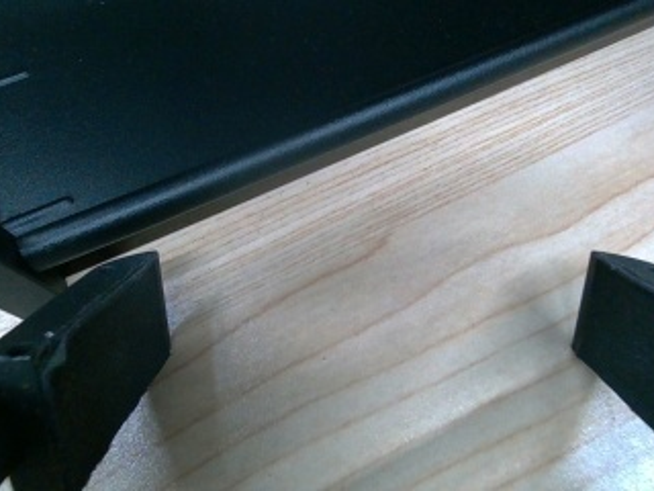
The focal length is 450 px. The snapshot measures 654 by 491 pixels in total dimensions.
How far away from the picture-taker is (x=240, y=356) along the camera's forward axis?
11.8cm

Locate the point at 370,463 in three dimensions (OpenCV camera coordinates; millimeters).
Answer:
(11, 53, 107)

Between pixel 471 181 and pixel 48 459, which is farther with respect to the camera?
pixel 471 181

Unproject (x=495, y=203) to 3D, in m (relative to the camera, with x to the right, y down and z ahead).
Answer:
(0.051, -0.013, 0.134)

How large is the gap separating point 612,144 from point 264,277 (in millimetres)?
117

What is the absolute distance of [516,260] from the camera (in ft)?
0.417

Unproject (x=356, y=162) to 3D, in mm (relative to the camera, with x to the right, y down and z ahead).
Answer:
(9, -26, 139)

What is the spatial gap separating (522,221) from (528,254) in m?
0.011

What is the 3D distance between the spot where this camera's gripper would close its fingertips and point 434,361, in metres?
0.030

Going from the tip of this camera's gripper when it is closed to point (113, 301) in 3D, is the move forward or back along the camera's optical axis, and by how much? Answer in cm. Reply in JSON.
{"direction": "back", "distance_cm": 4.1}

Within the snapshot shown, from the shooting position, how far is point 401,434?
0.109 meters

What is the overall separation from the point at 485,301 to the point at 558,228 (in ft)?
0.110

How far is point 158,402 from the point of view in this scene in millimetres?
99

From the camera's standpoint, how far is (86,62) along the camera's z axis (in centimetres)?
14.3

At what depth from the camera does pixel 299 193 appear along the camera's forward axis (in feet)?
0.443

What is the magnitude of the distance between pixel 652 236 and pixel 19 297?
6.81 inches

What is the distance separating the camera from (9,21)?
15.2 cm

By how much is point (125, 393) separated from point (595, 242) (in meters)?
0.127

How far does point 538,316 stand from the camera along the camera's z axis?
0.396 feet

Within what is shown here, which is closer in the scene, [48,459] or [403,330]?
[48,459]

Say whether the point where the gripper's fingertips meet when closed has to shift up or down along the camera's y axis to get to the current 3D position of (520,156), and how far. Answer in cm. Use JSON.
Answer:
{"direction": "up", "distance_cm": 3.6}

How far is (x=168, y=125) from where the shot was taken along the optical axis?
131mm

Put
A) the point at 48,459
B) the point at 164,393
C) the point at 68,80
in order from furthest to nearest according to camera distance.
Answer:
the point at 68,80, the point at 164,393, the point at 48,459

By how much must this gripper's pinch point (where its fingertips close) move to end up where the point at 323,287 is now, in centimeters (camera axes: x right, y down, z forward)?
(-1.0, 0.4, 1.1)

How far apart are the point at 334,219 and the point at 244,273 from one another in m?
0.030

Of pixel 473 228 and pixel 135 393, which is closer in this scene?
pixel 135 393

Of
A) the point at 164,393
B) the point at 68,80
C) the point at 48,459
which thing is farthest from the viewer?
the point at 68,80
